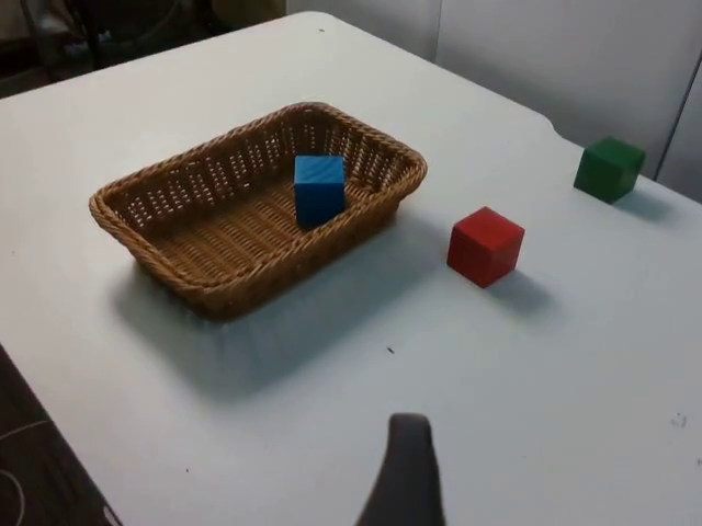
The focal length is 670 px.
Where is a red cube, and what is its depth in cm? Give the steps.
Pixel: (486, 240)
Endpoints: (466, 277), (502, 216)
Apparent size = sqrt((502 - 466)^2 + (277 - 216)^2) = 71 px
Physical size ≈ 6.7 cm
Distance = focal length * physical size / apparent size = 670 * 6.7 / 71 = 63.2 cm
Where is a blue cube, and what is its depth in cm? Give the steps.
Pixel: (320, 199)
Endpoints: (294, 192), (343, 190)
Apparent size = sqrt((343 - 294)^2 + (192 - 190)^2) = 49 px
Physical size ≈ 4.9 cm
Distance = focal length * physical size / apparent size = 670 * 4.9 / 49 = 67.0 cm
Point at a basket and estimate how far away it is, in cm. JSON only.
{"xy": [205, 216], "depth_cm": 70.2}
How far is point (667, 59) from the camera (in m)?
0.786
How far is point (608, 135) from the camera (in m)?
0.893
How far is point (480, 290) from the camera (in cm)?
64.0
